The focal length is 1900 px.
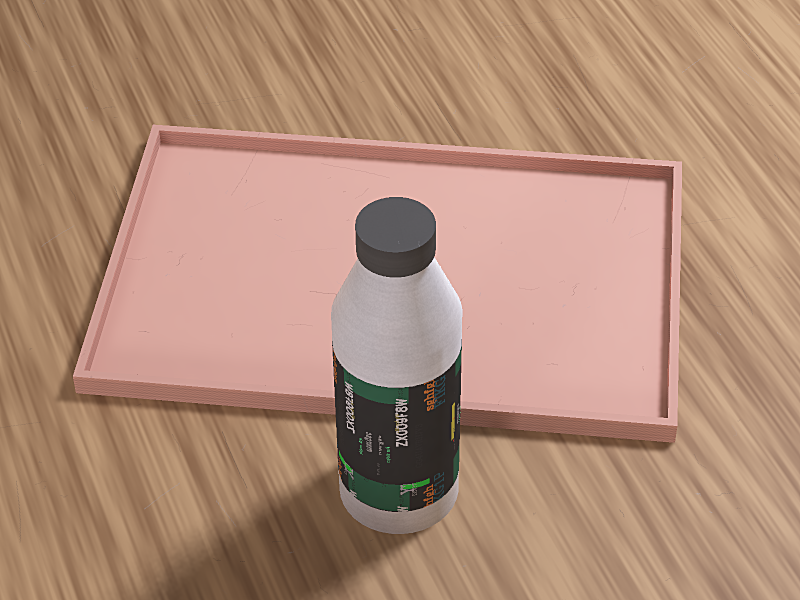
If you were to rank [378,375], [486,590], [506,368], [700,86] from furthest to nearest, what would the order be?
[700,86]
[506,368]
[486,590]
[378,375]

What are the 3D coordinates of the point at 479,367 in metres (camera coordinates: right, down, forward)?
(0.036, 0.030, 0.857)

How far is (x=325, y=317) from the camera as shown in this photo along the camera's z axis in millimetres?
880

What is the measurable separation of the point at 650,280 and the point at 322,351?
6.28 inches

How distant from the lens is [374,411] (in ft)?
2.434

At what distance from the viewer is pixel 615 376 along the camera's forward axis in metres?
0.852

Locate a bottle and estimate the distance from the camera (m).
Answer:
(397, 373), 0.724 m

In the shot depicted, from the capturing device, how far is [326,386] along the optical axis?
2.787ft

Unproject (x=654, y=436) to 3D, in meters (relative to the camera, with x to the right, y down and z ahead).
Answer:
(0.111, 0.059, 0.828)

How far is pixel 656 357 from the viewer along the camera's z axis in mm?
860

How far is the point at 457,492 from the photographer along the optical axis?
80.8cm

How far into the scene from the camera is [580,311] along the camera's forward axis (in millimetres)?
881

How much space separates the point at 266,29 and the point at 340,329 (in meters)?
0.352

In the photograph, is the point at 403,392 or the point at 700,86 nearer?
the point at 403,392

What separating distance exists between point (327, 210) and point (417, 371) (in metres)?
0.221

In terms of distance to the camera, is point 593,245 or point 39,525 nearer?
point 39,525

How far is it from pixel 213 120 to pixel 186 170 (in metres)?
0.044

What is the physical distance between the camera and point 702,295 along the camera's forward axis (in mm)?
892
